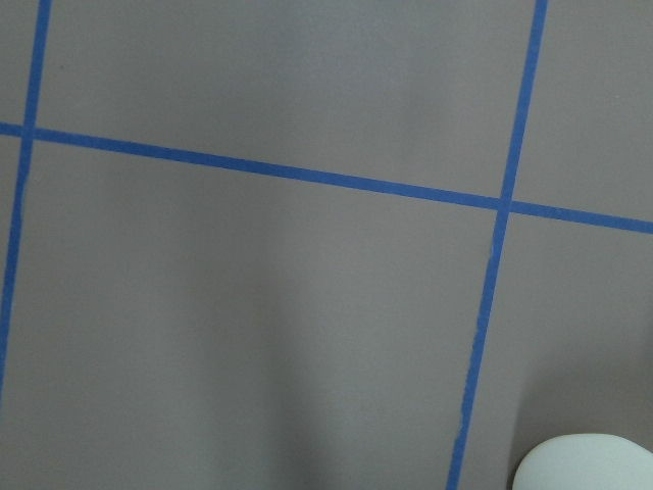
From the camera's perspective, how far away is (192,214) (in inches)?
15.33

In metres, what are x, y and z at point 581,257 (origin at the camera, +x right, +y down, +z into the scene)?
(0.212, 0.012, 0.395)

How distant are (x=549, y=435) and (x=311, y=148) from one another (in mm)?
318

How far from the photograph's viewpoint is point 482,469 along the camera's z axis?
40.8 centimetres

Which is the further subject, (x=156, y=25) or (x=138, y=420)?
(x=138, y=420)

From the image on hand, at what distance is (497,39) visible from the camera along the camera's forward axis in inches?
14.96

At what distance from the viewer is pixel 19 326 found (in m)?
0.395

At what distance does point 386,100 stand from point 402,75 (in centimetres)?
2.4

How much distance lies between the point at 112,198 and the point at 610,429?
0.466 meters

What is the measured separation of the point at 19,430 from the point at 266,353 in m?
0.222

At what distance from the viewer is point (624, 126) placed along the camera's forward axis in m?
0.387

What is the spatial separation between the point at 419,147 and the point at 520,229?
108 mm

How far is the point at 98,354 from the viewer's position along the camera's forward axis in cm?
39.7

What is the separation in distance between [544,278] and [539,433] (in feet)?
0.442

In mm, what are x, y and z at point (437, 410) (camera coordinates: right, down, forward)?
(94, 143, 404)

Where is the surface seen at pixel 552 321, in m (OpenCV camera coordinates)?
(0.190, 0.066, 0.399)

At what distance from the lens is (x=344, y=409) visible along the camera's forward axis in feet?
1.323

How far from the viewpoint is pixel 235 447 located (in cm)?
40.5

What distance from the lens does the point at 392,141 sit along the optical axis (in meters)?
0.386
